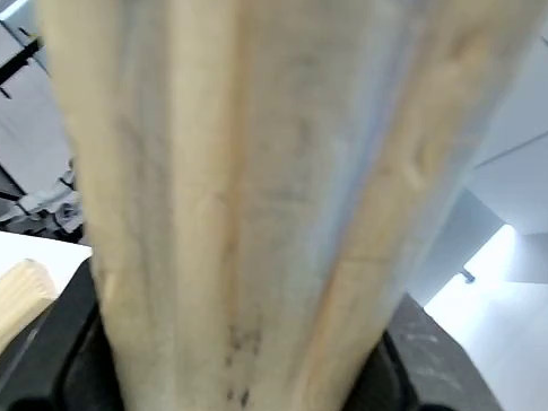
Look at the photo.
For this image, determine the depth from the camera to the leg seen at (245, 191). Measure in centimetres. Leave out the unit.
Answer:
4.3
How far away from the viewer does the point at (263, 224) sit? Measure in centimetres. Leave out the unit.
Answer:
4.5
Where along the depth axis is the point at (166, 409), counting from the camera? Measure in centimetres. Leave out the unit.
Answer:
6.1
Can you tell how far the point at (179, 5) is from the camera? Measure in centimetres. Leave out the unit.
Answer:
3.4
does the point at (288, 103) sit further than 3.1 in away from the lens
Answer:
No
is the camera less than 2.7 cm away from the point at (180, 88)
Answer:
No
